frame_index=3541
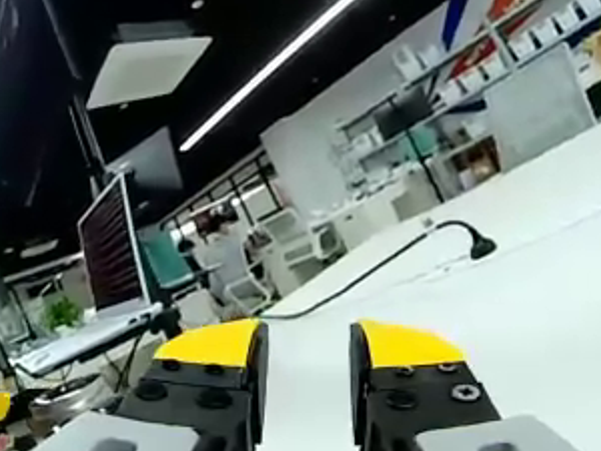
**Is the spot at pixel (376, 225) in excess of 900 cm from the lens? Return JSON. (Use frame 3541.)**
{"result": false}

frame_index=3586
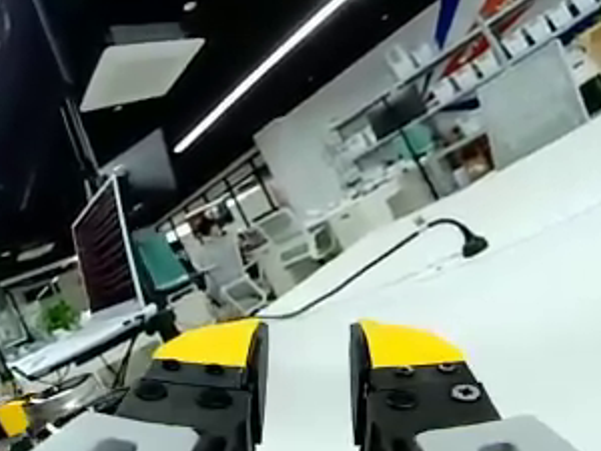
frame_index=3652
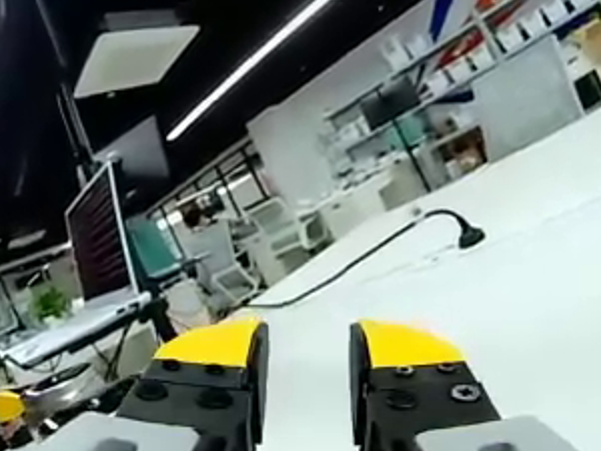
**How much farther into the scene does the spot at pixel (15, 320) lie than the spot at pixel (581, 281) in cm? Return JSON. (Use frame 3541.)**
{"result_cm": 374}

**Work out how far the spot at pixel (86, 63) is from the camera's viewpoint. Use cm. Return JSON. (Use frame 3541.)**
{"result_cm": 302}

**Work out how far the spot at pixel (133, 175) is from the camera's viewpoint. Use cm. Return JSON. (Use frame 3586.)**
{"result_cm": 206}

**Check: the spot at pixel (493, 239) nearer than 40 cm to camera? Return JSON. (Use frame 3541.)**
{"result": false}

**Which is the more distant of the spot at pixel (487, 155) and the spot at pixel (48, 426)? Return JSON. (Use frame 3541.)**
{"result": "spot at pixel (487, 155)"}

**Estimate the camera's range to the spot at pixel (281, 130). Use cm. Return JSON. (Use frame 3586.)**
{"result_cm": 543}

